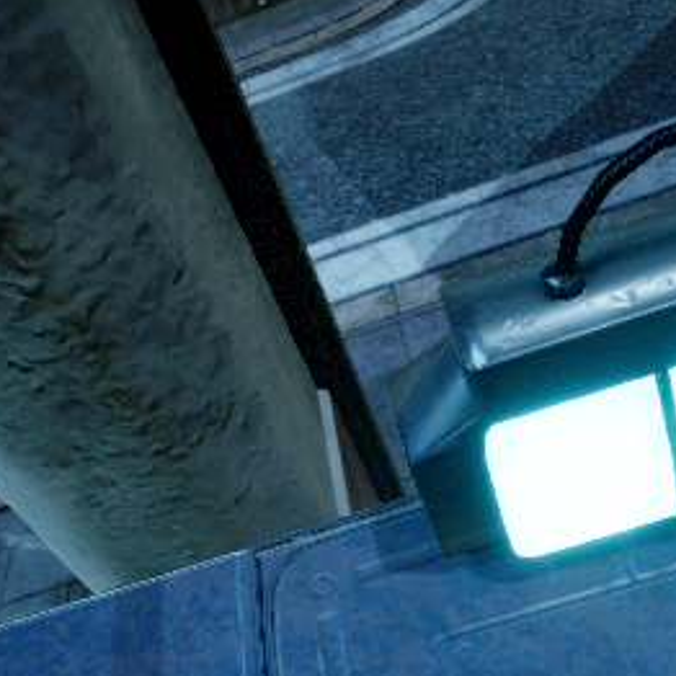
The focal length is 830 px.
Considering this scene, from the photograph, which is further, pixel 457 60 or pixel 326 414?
pixel 457 60

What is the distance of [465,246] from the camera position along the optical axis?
5530 millimetres

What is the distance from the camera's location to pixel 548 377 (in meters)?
1.08

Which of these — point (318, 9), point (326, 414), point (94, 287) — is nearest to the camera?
point (94, 287)

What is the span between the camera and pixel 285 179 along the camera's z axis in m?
6.97

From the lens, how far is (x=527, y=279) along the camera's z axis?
1147mm

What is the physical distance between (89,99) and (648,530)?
123 cm

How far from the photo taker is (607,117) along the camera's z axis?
20.1ft

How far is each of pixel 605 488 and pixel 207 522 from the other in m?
1.23

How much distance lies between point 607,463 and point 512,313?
25 cm

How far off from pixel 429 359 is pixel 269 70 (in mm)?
8149

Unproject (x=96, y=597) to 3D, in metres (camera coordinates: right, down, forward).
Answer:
(-0.45, 0.50, 1.52)

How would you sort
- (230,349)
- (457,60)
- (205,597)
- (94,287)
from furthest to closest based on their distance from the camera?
1. (457,60)
2. (230,349)
3. (94,287)
4. (205,597)

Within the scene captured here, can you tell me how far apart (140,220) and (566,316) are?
0.97 metres

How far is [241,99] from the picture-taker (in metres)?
2.57

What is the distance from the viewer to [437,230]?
5728mm

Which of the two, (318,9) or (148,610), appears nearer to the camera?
(148,610)

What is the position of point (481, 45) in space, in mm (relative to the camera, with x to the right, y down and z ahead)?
(1282, -2521, 7681)

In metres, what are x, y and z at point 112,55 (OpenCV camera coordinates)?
(-0.46, -0.56, 1.80)

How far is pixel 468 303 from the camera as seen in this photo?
115 centimetres

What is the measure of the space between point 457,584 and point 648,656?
0.31m

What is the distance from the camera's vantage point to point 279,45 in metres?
9.17

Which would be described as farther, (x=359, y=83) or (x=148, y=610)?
(x=359, y=83)
